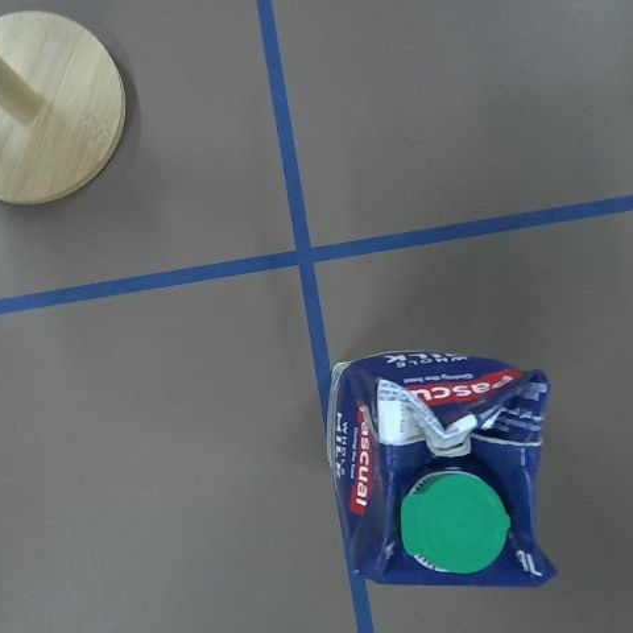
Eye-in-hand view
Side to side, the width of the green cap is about 1.3 inches.
